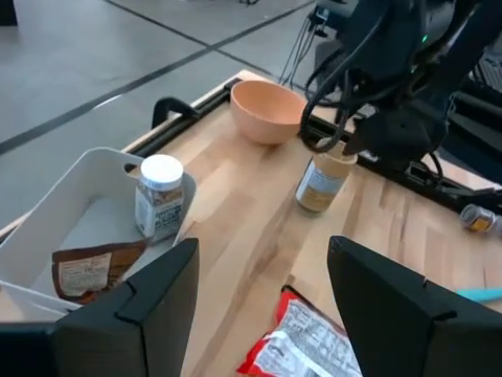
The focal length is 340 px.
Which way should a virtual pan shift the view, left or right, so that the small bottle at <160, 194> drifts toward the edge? Right.
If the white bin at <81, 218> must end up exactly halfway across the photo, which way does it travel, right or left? Right.
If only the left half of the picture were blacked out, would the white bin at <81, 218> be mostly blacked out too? Yes.
